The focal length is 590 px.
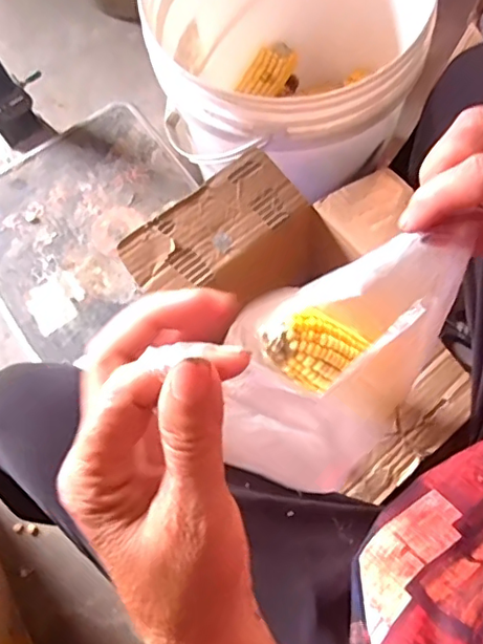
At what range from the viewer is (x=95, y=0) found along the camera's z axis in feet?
3.439

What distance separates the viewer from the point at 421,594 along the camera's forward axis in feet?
1.129

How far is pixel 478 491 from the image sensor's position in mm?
368

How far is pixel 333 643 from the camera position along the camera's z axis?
33.9 centimetres

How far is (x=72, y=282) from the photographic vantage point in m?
0.810

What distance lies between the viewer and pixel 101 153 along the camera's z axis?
2.847 feet

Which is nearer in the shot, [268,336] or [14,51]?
[268,336]

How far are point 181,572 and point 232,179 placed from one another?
0.428 meters

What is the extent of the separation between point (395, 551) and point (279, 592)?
2.96 inches

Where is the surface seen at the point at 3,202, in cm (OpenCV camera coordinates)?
(-33.3, -16.7, 85.5)

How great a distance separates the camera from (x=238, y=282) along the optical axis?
0.572m

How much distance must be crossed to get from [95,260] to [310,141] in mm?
359

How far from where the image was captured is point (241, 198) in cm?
56.6

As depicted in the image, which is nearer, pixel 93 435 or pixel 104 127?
pixel 93 435

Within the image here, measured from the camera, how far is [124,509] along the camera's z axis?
20.8 centimetres

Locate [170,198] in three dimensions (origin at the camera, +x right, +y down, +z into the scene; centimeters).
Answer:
(-9.8, -17.2, 83.6)

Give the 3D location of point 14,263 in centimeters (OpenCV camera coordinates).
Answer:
(-30.7, -7.9, 82.5)

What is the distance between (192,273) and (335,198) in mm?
156

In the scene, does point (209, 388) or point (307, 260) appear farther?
point (307, 260)

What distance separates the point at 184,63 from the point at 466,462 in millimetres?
637

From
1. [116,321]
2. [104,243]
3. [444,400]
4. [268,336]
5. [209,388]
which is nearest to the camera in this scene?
[209,388]

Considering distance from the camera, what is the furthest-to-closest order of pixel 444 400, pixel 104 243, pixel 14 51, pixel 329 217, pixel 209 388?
pixel 14 51 > pixel 104 243 > pixel 329 217 > pixel 444 400 > pixel 209 388

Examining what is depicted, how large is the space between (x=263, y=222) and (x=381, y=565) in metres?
0.328
